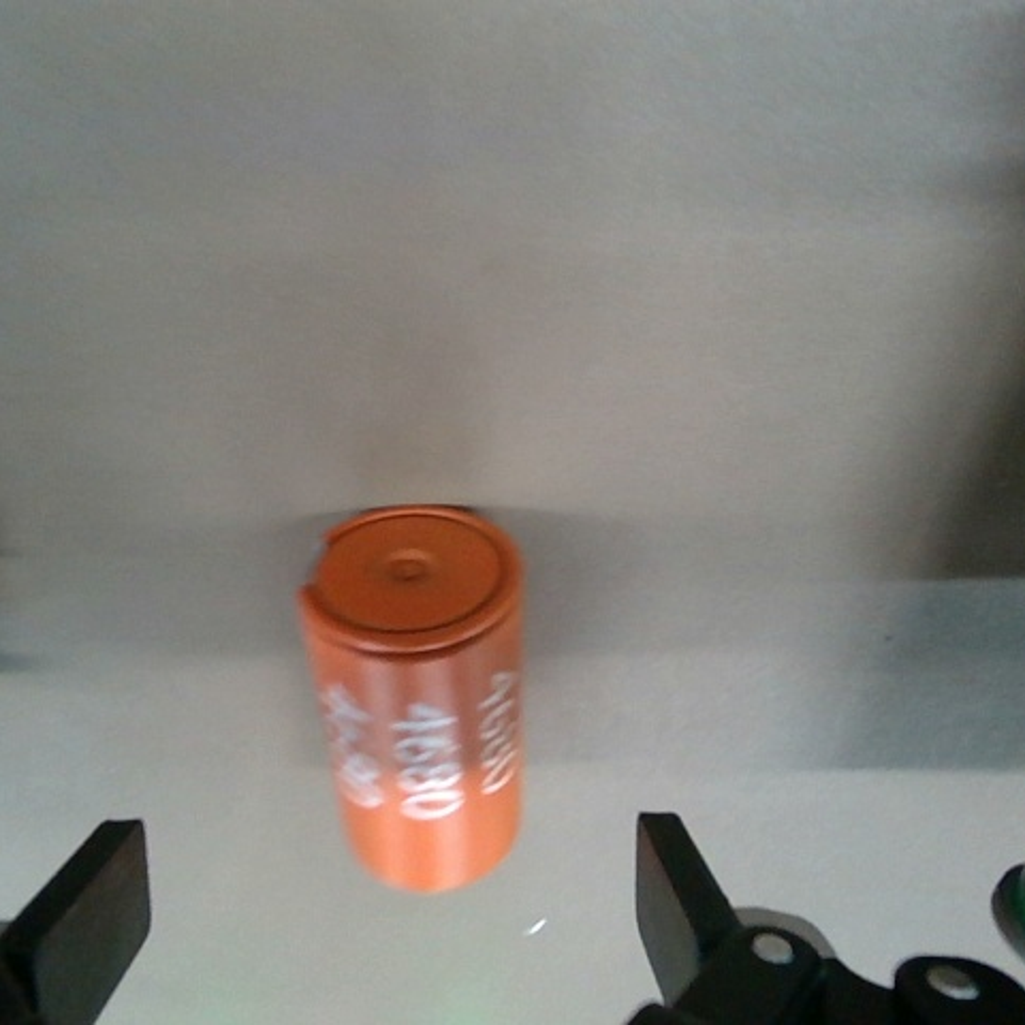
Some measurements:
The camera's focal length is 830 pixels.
Could a parallel gripper set to 4 inches close around the orange cylinder located at [411, 598]?
Answer:
yep
What distance separates the orange cylinder located at [411, 598] from the camera? I need it in inches.
Answer:
Approximately 6.3 inches.
real length of the orange cylinder located at [411, 598]? I need it in inches.
Answer:
Maybe 3.5 inches.
